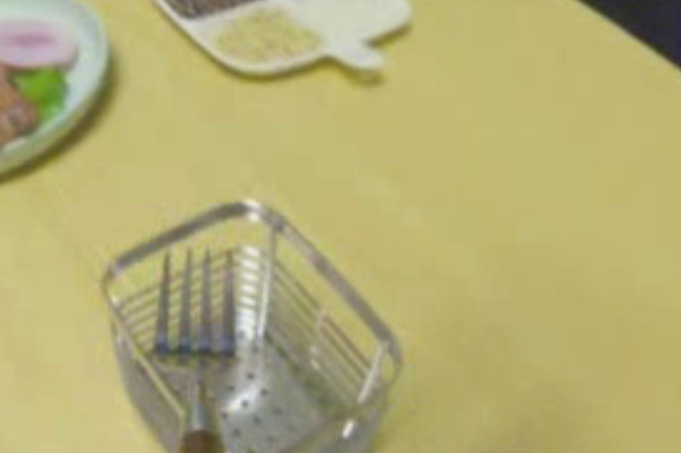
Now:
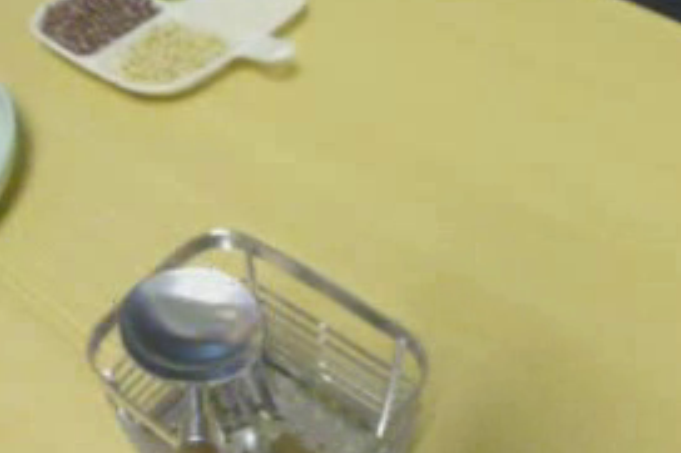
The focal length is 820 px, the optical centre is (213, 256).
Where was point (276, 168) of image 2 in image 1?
[331, 163]
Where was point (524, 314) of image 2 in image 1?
[513, 347]
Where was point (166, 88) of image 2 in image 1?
[253, 68]
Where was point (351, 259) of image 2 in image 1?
[372, 259]
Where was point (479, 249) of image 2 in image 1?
[492, 279]
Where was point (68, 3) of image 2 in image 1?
out of view
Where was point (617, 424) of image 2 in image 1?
out of view
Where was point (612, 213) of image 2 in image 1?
[627, 278]
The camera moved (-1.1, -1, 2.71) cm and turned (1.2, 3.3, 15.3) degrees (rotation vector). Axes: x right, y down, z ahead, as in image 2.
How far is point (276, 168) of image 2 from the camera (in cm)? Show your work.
In image 1: (331, 163)
Lens distortion: too large to triangulate
Estimated depth ≈ 45.9 cm
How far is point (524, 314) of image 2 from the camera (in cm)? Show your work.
In image 1: (513, 347)
Lens distortion: too large to triangulate
Estimated depth ≈ 37.5 cm
